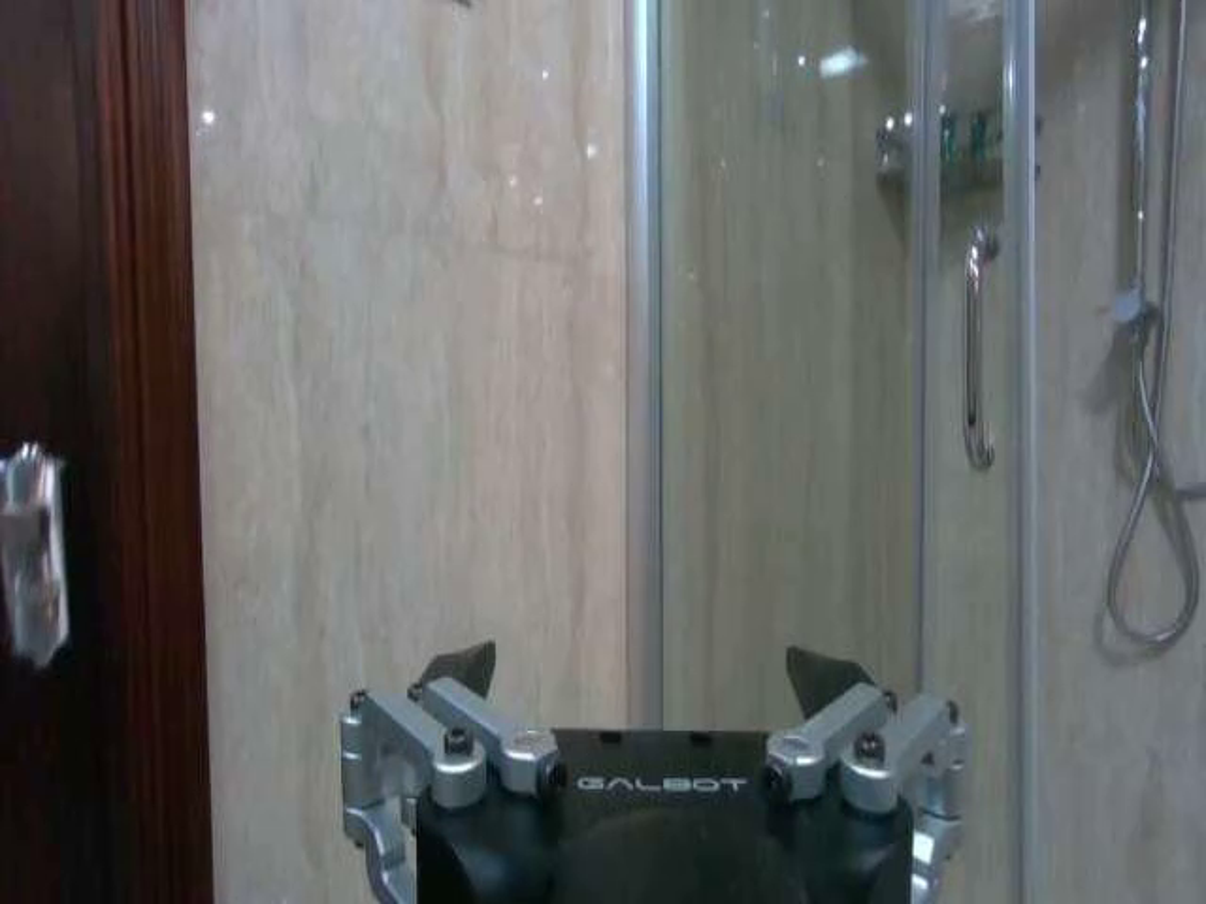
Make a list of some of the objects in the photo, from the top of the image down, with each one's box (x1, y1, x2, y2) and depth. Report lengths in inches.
- dark wooden door: [0, 0, 211, 902]; 21.0 in
- silver shower hose: [1106, 0, 1206, 652]; 42.3 in
- glass shower door: [921, 0, 1025, 904]; 20.9 in
- glass bathroom shelf: [876, 126, 1004, 194]; 21.7 in

